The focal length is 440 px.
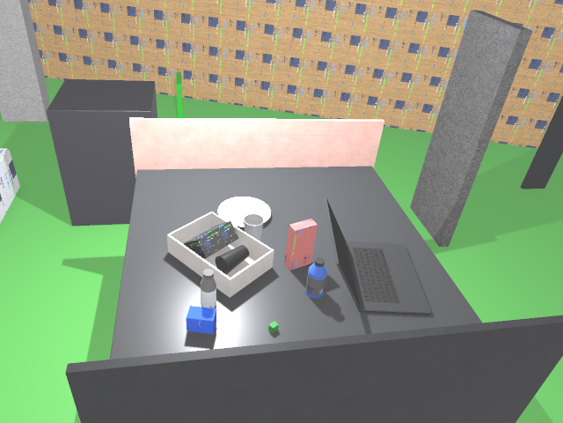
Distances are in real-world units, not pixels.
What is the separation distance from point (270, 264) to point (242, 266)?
95 mm

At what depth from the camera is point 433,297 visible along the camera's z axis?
144.8 centimetres

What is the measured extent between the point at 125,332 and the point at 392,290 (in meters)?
0.825

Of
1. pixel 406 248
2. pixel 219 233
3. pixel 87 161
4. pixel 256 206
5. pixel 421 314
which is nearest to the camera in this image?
pixel 421 314

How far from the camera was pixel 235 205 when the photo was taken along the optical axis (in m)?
1.768

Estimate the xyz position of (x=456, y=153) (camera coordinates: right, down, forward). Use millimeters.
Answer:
(1033, -339, 2608)

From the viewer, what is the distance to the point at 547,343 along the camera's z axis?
104.6 centimetres

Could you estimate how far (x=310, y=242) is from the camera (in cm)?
146.9

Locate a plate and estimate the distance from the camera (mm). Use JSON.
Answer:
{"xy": [242, 208], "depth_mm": 1761}

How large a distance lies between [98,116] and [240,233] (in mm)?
1282

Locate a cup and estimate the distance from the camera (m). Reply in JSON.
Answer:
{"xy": [253, 221], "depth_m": 1.582}

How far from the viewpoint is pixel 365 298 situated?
1.399 m

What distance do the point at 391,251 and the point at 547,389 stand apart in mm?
1137

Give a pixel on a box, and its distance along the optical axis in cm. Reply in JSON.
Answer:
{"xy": [213, 240], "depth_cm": 144.7}

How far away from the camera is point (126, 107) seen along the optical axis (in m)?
2.382

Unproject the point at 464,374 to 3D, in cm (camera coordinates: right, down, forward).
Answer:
(43.5, 38.7, 105.6)

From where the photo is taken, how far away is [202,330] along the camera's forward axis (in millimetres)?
1240

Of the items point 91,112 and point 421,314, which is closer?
point 421,314

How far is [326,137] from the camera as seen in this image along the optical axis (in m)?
2.024

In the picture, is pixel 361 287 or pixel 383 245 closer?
pixel 361 287
